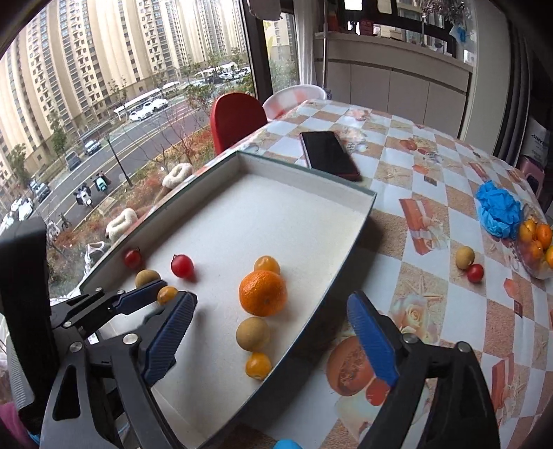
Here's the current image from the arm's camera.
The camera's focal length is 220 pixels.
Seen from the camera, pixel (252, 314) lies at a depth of 0.155 m.
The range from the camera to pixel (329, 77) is 1.289 m.
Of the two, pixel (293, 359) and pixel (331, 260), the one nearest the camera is pixel (293, 359).
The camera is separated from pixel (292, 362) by 0.143 m.
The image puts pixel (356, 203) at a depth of 0.237 m.
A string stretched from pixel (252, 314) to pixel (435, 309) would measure 0.172 m.
